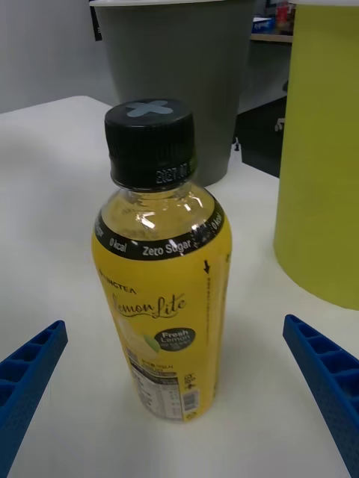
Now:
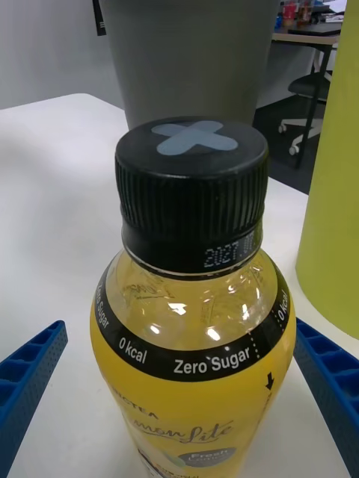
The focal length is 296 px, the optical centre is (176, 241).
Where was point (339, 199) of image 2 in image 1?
[297, 175]
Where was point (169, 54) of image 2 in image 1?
[156, 58]
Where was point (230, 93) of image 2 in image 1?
[212, 91]
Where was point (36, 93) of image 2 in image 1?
[36, 98]
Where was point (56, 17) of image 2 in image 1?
[55, 24]
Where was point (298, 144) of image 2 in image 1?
hidden
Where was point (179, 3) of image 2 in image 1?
[163, 15]
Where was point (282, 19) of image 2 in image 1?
[275, 21]
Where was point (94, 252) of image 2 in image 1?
hidden
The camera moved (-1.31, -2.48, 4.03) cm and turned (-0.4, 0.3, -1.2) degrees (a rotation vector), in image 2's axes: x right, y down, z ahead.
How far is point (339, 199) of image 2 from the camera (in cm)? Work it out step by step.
Same point in image 1: (297, 175)
Lens distortion: small
Without the rotation = (297, 175) rotated by (0.4, -0.3, 1.2) degrees = (297, 176)
Disparity in x = 297 - 339 = -42 px
Pixels from centre = 297 - 176 = 121 px
Depth = (focal length * move right - pixels from centre * move ahead) / disparity = (296 * (-1.31) - 121 * 4.03) / (-42) = (-387.76 - 487.63) / (-42) = -875.39 / (-42) = 20.8 cm
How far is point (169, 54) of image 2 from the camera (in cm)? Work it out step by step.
Same point in image 1: (156, 58)
Lens distortion: too large to triangulate
Depth: about 28.1 cm
